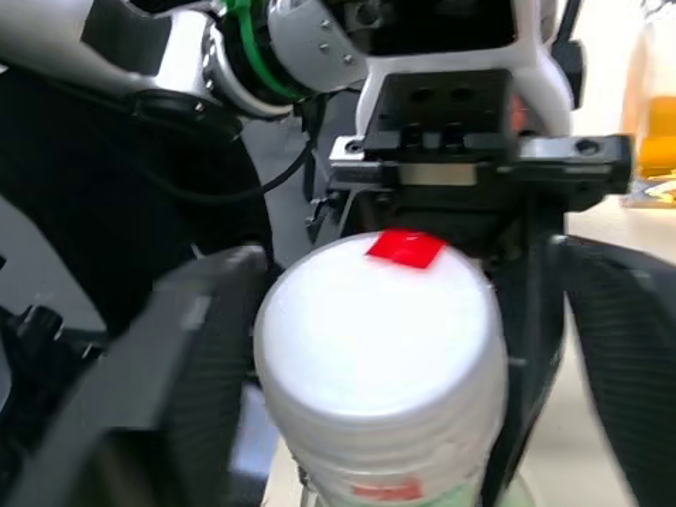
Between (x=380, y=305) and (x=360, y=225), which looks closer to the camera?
(x=380, y=305)

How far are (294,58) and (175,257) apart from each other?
55.8 centimetres

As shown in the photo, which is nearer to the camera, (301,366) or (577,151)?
(301,366)

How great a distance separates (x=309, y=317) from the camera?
0.088 m

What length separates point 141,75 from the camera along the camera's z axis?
299mm

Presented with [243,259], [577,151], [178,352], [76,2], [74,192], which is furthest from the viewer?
[74,192]

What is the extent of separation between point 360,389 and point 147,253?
2.255 ft

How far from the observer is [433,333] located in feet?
0.270

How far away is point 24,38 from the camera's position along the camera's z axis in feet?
0.866

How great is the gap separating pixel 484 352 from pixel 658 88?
10.77 inches

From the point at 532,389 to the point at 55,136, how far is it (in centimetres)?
58.4

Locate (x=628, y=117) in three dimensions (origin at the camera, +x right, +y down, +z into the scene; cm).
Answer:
(17.3, -8.0, 32.0)

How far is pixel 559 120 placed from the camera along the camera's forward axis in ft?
0.519

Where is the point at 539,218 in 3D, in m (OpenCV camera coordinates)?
(0.051, -0.009, 0.139)

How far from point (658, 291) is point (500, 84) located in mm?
83

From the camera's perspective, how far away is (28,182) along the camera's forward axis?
1.928ft

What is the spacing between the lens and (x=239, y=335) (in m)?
0.094

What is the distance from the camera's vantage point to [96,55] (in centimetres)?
28.5

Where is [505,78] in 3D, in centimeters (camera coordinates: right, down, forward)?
(4.4, -4.6, 14.1)

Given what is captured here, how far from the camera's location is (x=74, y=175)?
1.977ft

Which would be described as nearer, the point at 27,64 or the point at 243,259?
the point at 243,259

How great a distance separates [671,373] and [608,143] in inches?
3.15

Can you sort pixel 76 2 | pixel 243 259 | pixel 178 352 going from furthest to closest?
pixel 76 2 → pixel 243 259 → pixel 178 352
